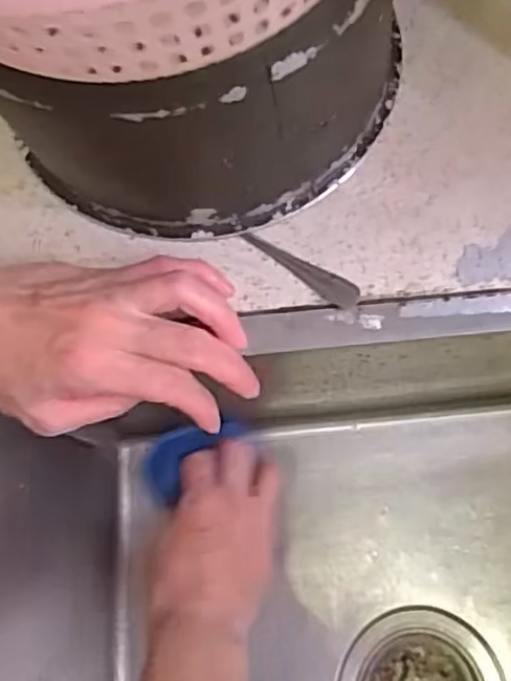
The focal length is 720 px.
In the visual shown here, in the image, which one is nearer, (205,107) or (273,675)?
(205,107)

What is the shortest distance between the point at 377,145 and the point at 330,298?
9.1cm

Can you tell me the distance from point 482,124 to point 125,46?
0.253m

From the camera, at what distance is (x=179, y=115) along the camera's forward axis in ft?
0.906

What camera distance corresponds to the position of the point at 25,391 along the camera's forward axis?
0.342 meters

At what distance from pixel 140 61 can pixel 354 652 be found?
43.6 cm

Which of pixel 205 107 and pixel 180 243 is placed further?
pixel 180 243

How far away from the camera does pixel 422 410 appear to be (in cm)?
52.3

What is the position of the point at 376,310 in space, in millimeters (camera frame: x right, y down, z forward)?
(62, -17, 362)

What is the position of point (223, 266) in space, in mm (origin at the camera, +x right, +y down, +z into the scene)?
(-16, -41, 378)

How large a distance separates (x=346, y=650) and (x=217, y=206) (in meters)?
0.322

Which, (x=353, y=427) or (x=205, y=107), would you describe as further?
(x=353, y=427)

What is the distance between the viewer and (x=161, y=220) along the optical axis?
378 millimetres

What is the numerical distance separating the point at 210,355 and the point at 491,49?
0.776ft

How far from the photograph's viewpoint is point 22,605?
445 mm

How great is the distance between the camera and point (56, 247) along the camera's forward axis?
0.393 metres

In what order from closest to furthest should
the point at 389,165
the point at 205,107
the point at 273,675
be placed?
the point at 205,107
the point at 389,165
the point at 273,675

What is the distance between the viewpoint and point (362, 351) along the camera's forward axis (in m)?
0.372

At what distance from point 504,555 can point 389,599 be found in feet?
0.276

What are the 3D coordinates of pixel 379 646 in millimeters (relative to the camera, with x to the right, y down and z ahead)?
(87, 203, 518)

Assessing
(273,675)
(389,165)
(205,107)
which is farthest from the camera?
(273,675)

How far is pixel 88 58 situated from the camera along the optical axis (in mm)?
196

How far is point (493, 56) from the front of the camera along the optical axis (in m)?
0.383
